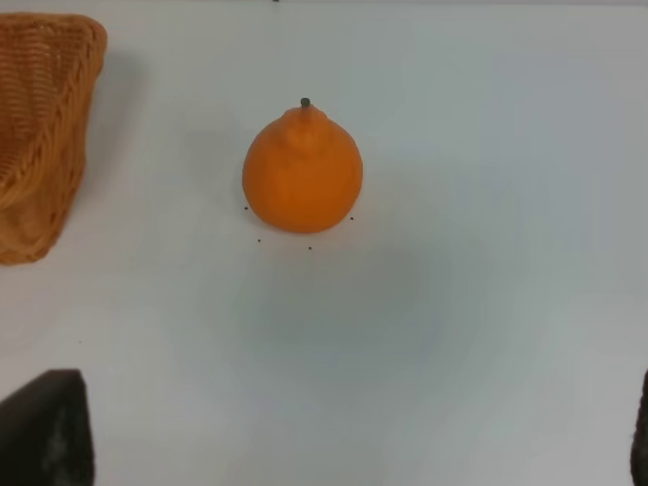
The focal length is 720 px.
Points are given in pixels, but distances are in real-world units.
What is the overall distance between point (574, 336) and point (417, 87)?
25.8 cm

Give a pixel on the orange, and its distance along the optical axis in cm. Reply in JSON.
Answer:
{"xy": [302, 172], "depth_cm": 45.4}

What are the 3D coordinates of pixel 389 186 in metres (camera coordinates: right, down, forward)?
(0.048, -0.041, 0.528)

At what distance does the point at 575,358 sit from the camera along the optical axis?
0.429 meters

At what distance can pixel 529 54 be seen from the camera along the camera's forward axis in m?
0.629

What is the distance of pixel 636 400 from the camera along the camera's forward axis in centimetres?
41.0

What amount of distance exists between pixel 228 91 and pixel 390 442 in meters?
0.336

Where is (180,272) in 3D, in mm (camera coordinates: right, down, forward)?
(-94, 20, 483)

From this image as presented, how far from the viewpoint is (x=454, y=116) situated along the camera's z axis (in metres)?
0.578

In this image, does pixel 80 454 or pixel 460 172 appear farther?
pixel 460 172

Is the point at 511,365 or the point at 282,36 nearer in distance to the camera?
the point at 511,365

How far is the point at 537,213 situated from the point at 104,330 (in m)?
0.298

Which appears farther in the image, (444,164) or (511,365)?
(444,164)

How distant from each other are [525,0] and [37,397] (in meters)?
0.673

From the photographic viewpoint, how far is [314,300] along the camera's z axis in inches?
18.28

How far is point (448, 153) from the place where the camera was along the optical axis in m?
0.549

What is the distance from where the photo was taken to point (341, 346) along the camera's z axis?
17.35 inches

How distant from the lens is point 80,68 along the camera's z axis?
0.493 m
